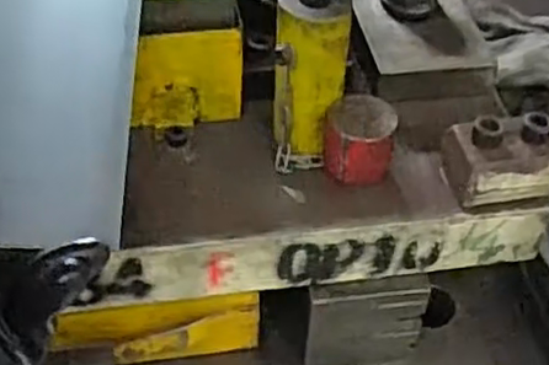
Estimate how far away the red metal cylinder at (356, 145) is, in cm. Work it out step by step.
Edge pixels: (360, 94), (360, 185)
Physical size ≈ 5.2 cm
Size in the image = 185 - 94 = 91 px
Focal length ≈ 800 px
Distance from the camera = focal length · physical size / size in the image = 800 · 5.2 / 91 = 45.7 cm
